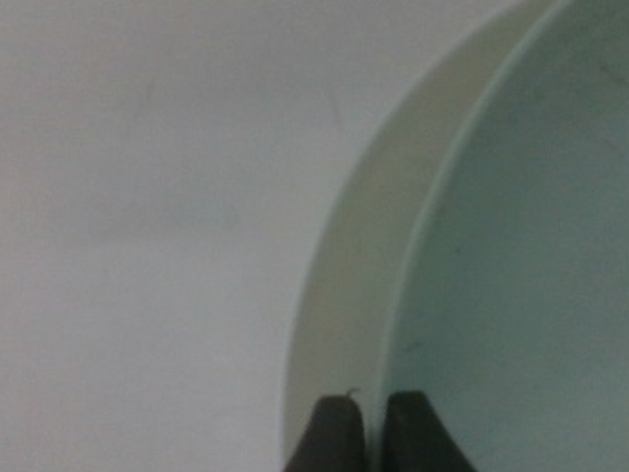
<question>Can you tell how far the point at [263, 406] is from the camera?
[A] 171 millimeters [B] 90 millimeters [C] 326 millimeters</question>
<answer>[A] 171 millimeters</answer>
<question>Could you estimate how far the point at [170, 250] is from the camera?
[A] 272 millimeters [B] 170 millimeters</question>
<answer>[B] 170 millimeters</answer>
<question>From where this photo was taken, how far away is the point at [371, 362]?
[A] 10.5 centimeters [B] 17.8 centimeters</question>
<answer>[B] 17.8 centimeters</answer>
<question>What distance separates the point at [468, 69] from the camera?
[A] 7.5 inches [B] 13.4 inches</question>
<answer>[A] 7.5 inches</answer>
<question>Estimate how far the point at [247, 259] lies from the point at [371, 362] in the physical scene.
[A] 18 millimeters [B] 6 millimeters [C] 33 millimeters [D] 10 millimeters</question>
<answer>[C] 33 millimeters</answer>
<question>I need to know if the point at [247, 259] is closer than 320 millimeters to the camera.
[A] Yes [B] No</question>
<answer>[A] Yes</answer>
